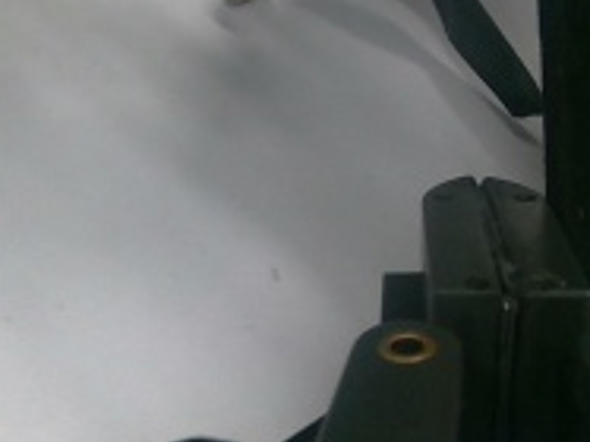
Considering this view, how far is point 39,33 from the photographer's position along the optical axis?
16.3 centimetres

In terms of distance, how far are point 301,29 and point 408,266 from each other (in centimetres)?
6.5

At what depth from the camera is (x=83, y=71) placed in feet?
0.51

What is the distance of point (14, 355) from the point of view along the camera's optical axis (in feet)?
0.41

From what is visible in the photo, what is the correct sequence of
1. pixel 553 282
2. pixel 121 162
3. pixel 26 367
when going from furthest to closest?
pixel 121 162 > pixel 26 367 > pixel 553 282

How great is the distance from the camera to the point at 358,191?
134 mm

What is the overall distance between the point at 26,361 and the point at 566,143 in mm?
93

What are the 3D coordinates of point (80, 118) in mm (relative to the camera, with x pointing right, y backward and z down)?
(-42, -149, -21)

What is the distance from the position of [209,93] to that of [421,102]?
0.04m

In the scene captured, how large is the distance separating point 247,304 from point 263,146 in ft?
0.11

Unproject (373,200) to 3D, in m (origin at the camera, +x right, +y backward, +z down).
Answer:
(0.016, -0.132, -0.004)

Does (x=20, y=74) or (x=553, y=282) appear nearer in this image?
(x=553, y=282)

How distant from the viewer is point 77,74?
0.16 m

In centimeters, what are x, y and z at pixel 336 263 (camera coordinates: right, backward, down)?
(0.8, -12.6, 0.8)

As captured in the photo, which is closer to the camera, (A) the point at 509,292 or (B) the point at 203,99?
(A) the point at 509,292

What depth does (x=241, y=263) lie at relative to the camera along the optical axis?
0.420 feet

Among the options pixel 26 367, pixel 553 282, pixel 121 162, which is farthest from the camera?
pixel 121 162

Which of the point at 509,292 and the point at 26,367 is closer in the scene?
the point at 509,292

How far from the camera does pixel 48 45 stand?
16.1 cm

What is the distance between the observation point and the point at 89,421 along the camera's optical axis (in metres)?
0.12

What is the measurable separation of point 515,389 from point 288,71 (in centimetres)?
9.6

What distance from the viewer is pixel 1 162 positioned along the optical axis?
14.5 cm
